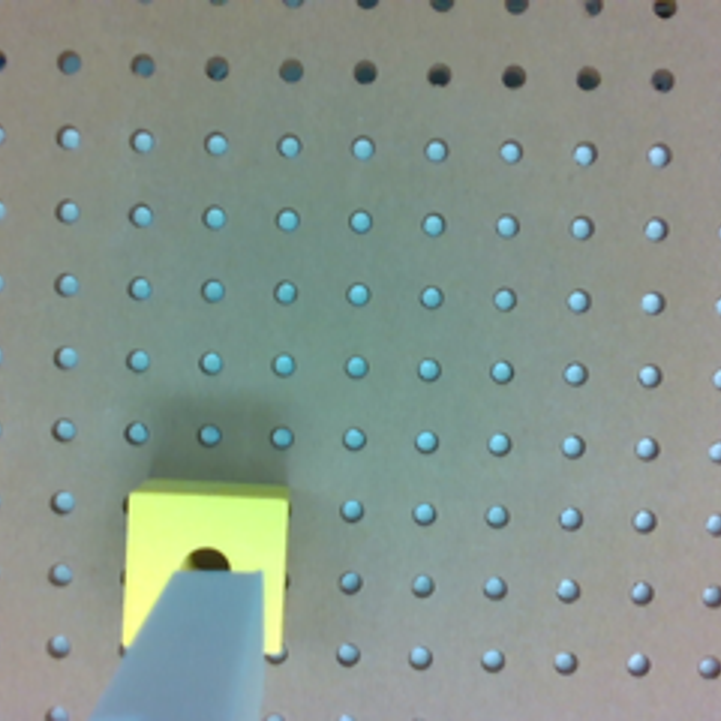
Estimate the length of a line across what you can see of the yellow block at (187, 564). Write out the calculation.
Physical span ~ 5.0 cm
Edge pixels: (129, 562), (285, 569)
Apparent span = sqrt((285 - 129)**2 + (569 - 562)**2) = 156 px
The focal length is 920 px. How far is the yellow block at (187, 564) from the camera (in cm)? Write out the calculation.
Distance from the camera = focal length * physical span / apparent span = 920 * 5.0 / 156 = 29.5 cm
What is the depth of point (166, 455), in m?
0.32
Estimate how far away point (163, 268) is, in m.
0.32
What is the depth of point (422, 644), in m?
0.33
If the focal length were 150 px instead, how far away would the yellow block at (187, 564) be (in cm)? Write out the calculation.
Distance from the camera = focal length * physical span / apparent span = 150 * 5.0 / 156 = 4.8 cm
